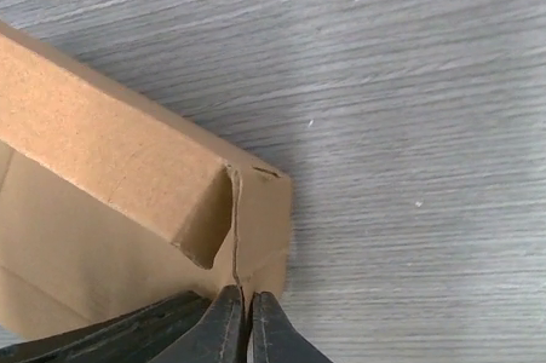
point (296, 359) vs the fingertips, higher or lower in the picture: lower
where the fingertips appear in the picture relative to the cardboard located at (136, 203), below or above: below
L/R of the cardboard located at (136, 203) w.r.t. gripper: left
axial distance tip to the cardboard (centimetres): 1.0
